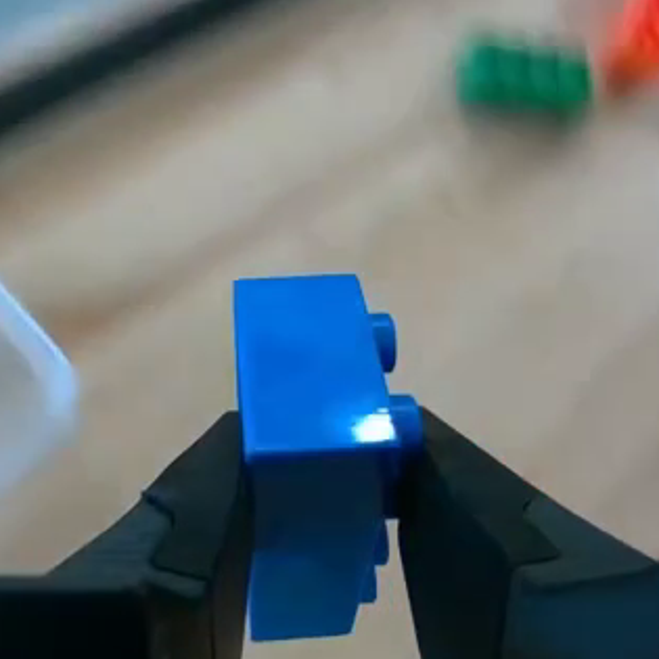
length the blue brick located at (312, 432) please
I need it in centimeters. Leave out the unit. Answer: 5.8
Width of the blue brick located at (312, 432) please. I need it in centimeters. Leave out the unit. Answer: 2.0
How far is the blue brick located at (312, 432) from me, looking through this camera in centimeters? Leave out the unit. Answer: 8.7
